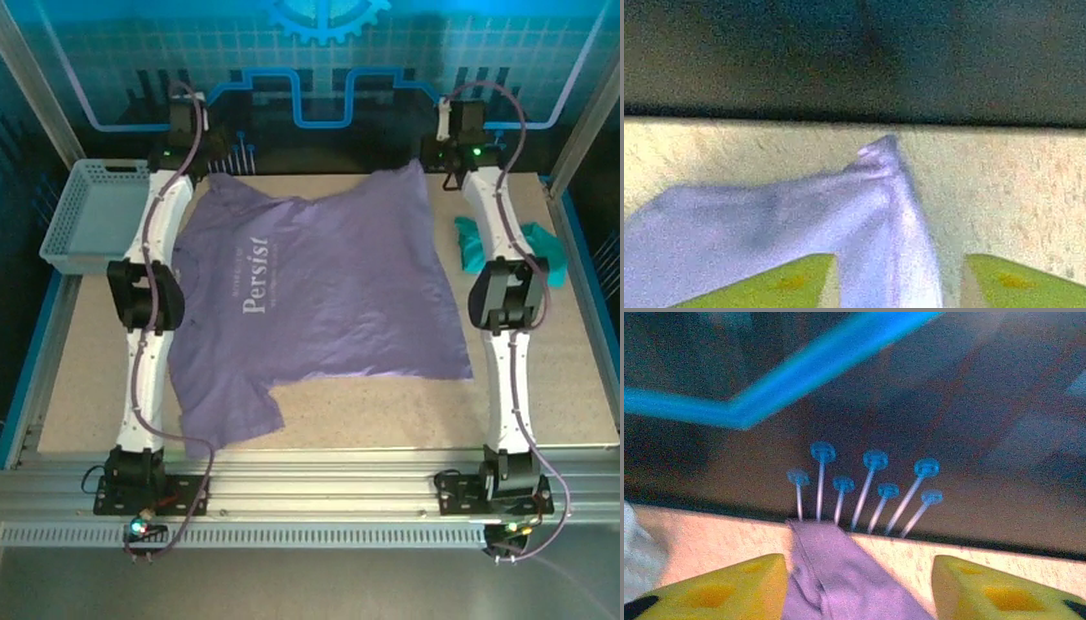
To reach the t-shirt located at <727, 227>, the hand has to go left.
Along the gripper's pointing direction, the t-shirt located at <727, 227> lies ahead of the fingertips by 5.8 inches.
